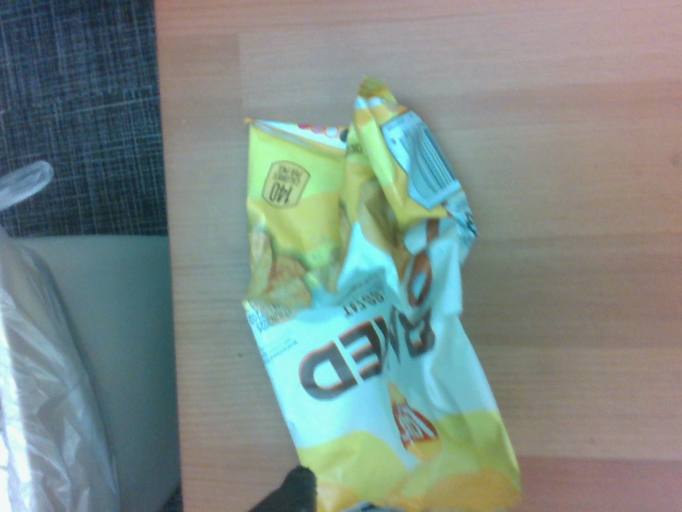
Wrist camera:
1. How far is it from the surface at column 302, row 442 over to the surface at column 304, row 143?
Just about 4.5 in.
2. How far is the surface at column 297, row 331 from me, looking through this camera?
It's 9.6 in away.
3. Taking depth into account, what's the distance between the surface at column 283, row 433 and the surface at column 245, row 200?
About 3.9 in.
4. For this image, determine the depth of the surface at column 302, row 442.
The surface at column 302, row 442 sits about 9.6 in away.
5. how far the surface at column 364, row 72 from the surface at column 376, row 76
approx 0.2 in
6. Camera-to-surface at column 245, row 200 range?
Close to 10.6 in.
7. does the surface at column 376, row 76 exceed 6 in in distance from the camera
yes
